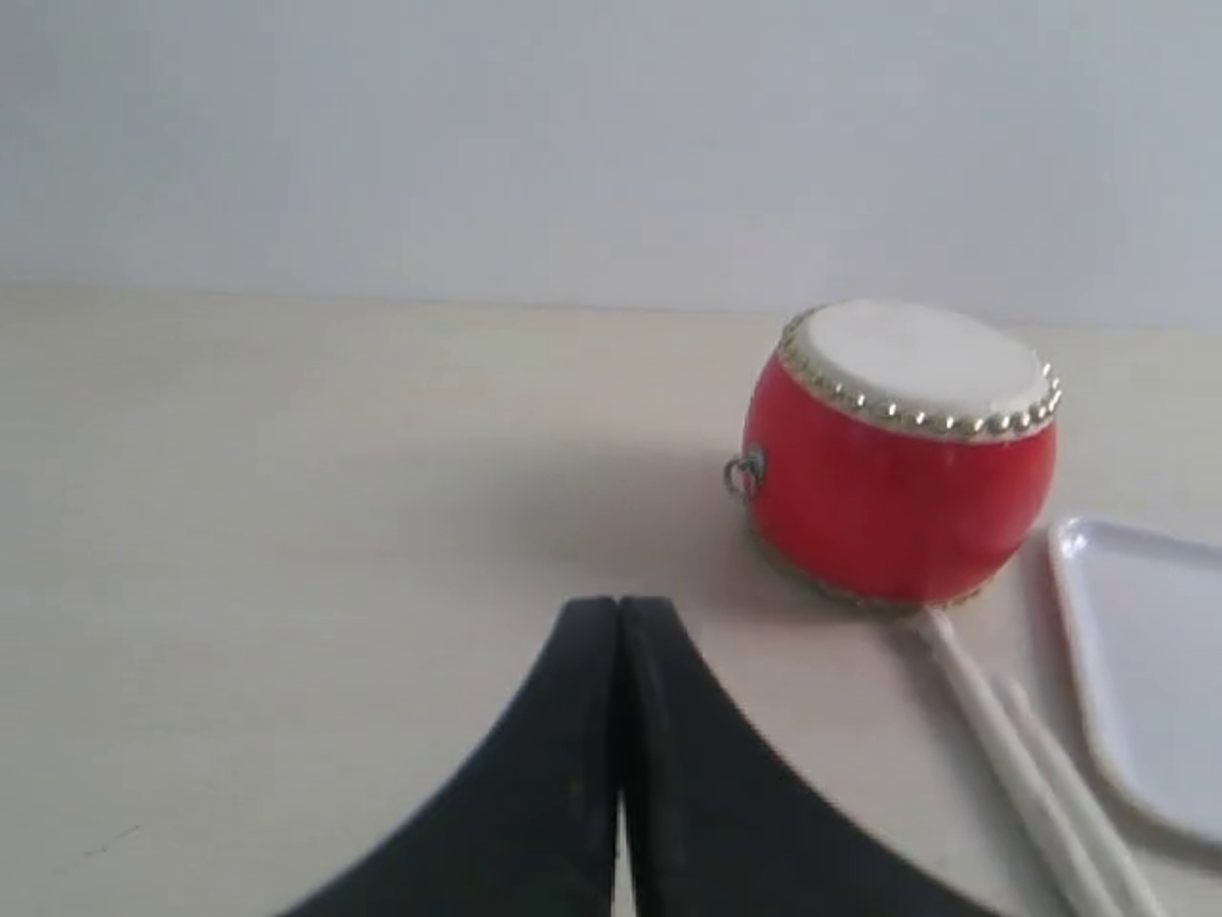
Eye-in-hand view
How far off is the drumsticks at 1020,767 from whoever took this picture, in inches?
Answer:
14.1 in
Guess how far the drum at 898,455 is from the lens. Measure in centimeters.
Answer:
38.3 cm
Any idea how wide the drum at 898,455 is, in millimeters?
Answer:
134 mm
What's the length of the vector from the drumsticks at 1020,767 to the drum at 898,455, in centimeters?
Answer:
12.5 cm
